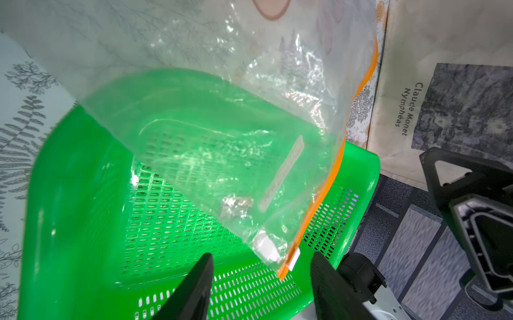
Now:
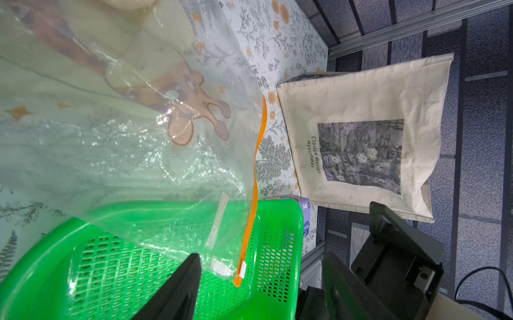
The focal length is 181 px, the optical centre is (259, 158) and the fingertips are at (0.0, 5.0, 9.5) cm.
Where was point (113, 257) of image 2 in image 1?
[175, 160]
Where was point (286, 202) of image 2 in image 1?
[366, 154]
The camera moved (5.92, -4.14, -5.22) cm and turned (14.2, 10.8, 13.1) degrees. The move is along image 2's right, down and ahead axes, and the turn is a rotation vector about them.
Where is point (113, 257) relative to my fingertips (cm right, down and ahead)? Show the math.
In image 1: (175, 160)
Lens distortion: small, but non-square pixels can throw off triangulation
Estimated depth ~ 21.5 cm
Right of the camera ~ -17.4 cm
Down from the camera ~ 11.1 cm
Offset = (right, down, depth) - fingertips = (-17.4, 11.1, 21.5) - (0.0, 5.0, 9.5) = (-17.4, 6.1, 12.0) cm
If I closed now, would that point be between the fingertips? no
